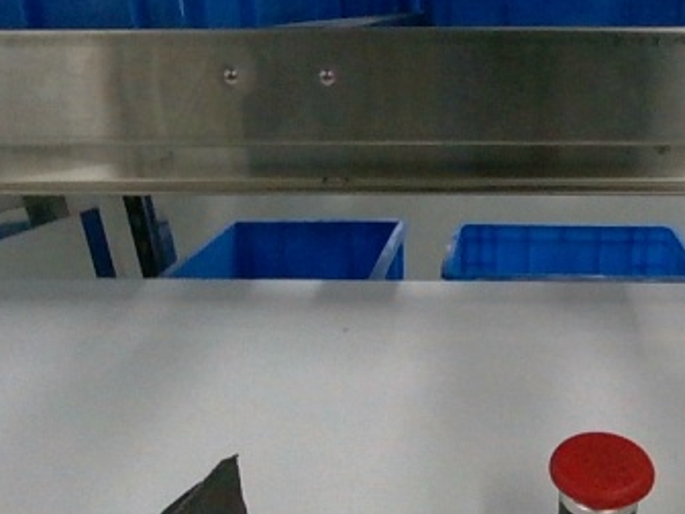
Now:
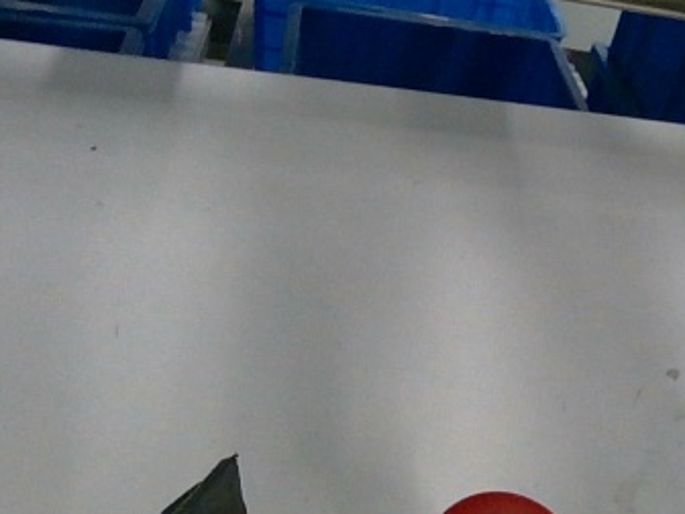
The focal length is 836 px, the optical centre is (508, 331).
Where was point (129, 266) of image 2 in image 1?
[368, 390]
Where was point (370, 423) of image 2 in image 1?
[531, 469]
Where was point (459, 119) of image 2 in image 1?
[591, 294]
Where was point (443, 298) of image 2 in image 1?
[582, 398]
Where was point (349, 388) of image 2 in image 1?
[516, 450]
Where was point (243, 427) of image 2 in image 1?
[444, 473]
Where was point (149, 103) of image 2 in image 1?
[378, 303]
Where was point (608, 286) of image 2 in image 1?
out of view
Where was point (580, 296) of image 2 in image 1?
out of view
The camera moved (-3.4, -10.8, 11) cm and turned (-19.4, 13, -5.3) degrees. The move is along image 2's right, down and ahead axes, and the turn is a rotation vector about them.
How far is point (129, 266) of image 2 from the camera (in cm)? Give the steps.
Match in image 1: (368, 390)
Lens distortion: small
Without the rotation = (368, 390) rotated by (19.4, -13, 5.3) degrees = (159, 70)
Disparity in y = 70 - 266 = -196 px
Pixels from centre = 70 - 331 = -261 px
Depth = (focal length · move down - pixels from centre · move ahead) / disparity = (836 · (-10.8) - (-261) · 11) / (-196) = (-9028.8 - (-2871)) / (-196) = -6157.8 / (-196) = 31.4 cm
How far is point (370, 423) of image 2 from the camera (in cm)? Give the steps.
Match in image 1: (531, 469)
Lens distortion: small
Without the rotation = (531, 469) rotated by (19.4, -13, 5.3) degrees = (338, 175)
Disparity in y = 175 - 423 = -248 px
Pixels from centre = 175 - 331 = -156 px
Depth = (focal length · move down - pixels from centre · move ahead) / disparity = (836 · (-10.8) - (-156) · 11) / (-248) = (-9028.8 - (-1716)) / (-248) = -7312.8 / (-248) = 29.5 cm
